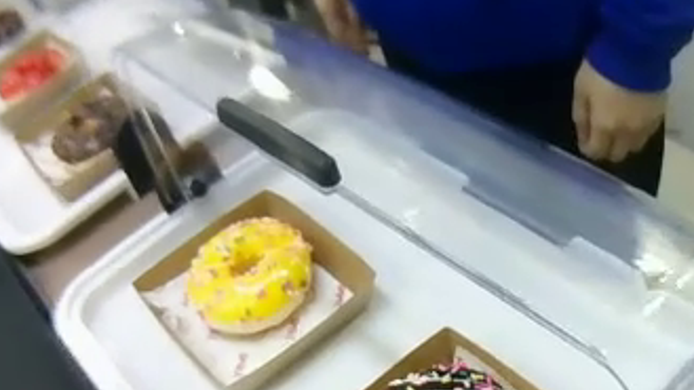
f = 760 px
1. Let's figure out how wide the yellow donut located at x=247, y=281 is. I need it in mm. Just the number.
91
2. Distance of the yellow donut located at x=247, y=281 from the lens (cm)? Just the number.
51.1
